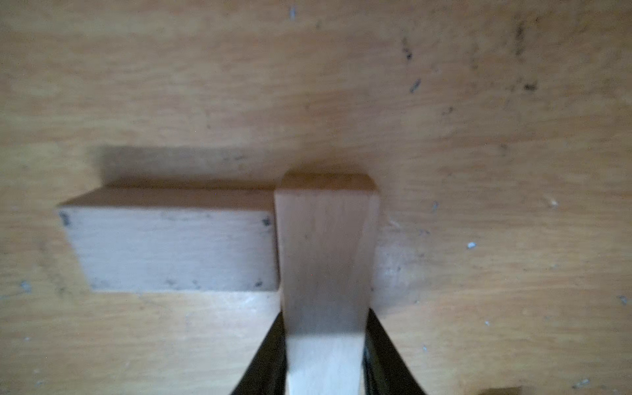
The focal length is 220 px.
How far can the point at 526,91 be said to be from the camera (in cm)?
6.6

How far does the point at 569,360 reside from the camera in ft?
0.36

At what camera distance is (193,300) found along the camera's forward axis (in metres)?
0.09

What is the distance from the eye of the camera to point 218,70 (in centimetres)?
6.1

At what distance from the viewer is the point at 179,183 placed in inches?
2.81

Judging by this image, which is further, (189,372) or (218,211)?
(189,372)

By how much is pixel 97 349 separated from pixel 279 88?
0.13 metres

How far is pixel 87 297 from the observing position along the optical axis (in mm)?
88

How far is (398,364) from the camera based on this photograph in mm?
66

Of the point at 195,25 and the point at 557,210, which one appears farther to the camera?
the point at 557,210

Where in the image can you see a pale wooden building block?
[327, 259]

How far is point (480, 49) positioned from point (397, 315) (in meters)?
0.09

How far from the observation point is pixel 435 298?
0.304 feet

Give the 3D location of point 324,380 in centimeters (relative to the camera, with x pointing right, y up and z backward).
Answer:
(0.2, -6.5, -8.3)

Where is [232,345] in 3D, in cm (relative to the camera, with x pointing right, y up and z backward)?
(-3.9, -6.3, -10.0)

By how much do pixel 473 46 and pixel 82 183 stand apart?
0.12m
